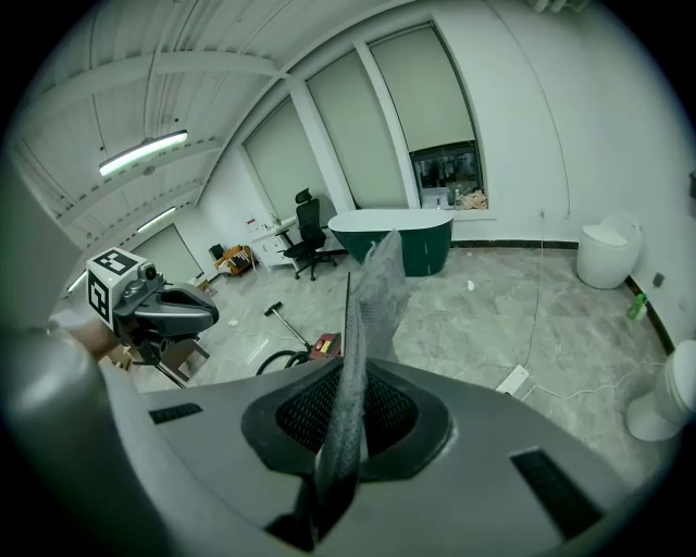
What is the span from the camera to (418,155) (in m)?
1.505

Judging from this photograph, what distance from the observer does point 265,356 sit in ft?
4.431

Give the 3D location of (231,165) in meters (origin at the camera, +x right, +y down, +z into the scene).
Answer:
(-2.437, -2.357, 2.607)

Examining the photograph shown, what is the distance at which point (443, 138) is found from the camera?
1.272 metres

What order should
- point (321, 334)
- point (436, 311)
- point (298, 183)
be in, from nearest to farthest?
point (436, 311) → point (321, 334) → point (298, 183)

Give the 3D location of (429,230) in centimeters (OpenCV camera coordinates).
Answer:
(64.1, -38.4, 119.6)

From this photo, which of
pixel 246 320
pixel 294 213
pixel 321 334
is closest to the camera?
pixel 321 334

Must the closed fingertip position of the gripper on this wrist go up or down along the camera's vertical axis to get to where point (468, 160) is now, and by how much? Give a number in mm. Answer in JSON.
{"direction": "up", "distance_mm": 1308}

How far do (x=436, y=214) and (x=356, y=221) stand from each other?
0.960 metres

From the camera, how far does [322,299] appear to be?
181.1 cm

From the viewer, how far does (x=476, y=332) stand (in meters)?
0.883

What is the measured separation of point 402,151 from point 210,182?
4.710 m

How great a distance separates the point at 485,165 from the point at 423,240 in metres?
1.062

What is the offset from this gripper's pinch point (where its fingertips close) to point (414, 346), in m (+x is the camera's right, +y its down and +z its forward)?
(0.447, 0.393, 0.888)

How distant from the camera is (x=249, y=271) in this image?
4.047 metres

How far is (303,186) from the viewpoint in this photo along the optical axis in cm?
244.7

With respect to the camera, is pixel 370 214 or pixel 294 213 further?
pixel 294 213

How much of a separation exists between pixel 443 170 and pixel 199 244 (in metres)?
6.922

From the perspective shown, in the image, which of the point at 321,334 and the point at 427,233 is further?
the point at 321,334

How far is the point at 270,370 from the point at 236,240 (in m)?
4.469

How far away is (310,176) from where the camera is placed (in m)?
2.284

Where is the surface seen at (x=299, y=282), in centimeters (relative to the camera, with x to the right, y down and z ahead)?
(-71.6, 5.4, 238.2)

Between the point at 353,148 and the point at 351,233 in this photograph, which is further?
the point at 353,148

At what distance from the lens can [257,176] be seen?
2.708 meters

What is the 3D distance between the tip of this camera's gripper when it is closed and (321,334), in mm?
1364

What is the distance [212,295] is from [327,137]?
4.436 meters

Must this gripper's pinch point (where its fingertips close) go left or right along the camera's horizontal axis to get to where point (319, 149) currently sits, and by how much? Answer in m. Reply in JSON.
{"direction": "left", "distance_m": 0.366}
